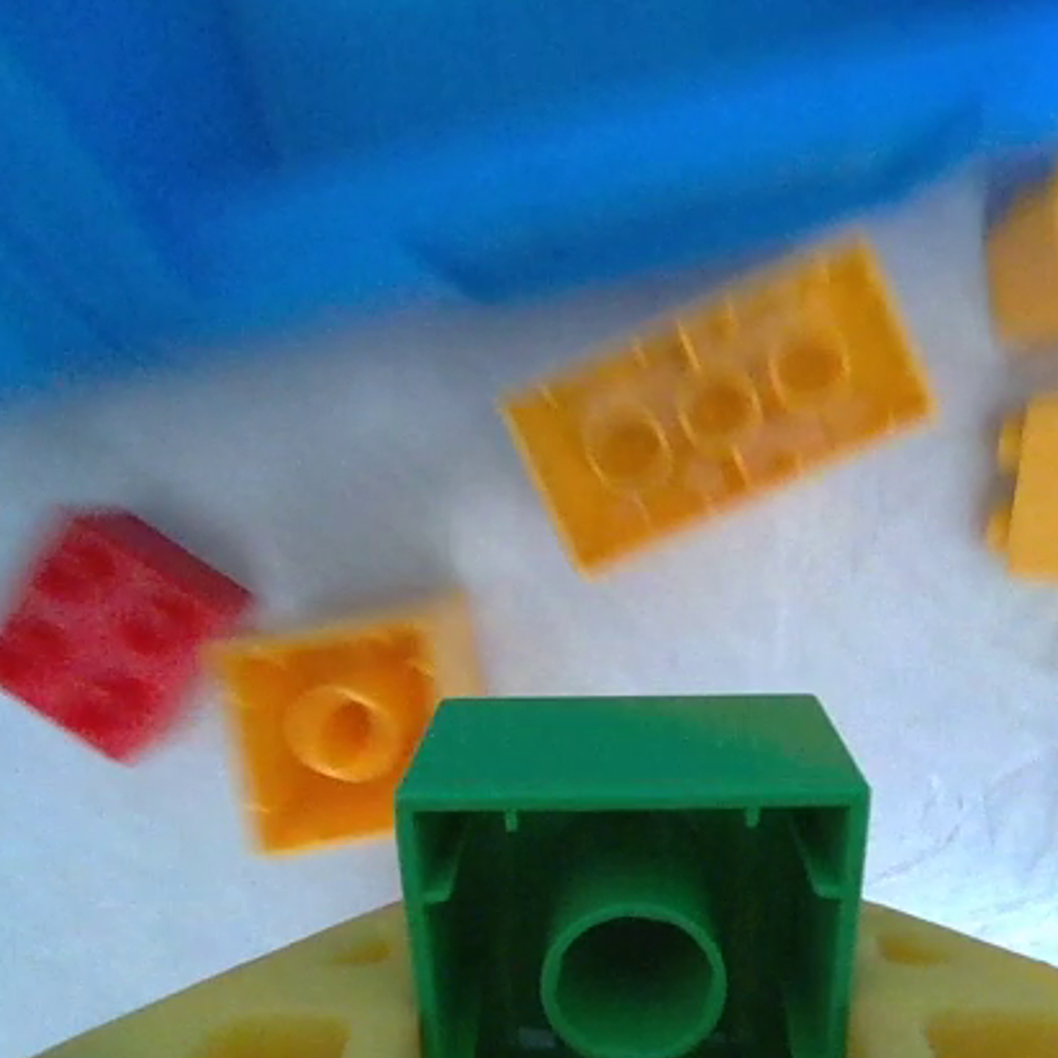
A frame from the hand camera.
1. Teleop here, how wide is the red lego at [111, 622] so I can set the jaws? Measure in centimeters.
3.1 centimeters
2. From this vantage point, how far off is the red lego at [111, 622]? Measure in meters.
0.164 meters
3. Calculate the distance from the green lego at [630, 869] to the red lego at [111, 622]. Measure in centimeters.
12.5 centimeters
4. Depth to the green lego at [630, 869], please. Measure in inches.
2.9 inches
